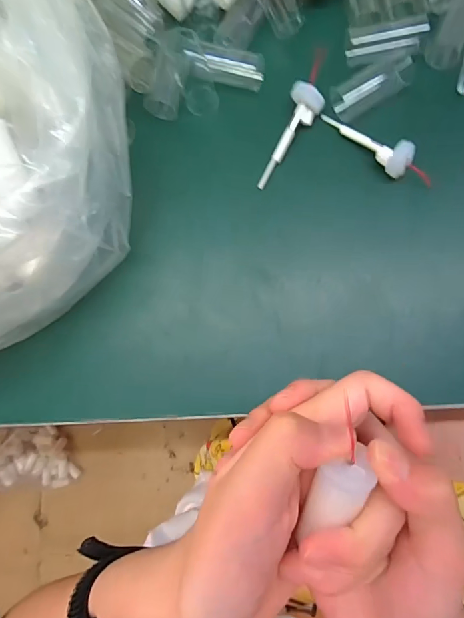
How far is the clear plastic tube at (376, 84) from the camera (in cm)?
25.7
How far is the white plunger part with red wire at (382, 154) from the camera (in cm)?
24.6
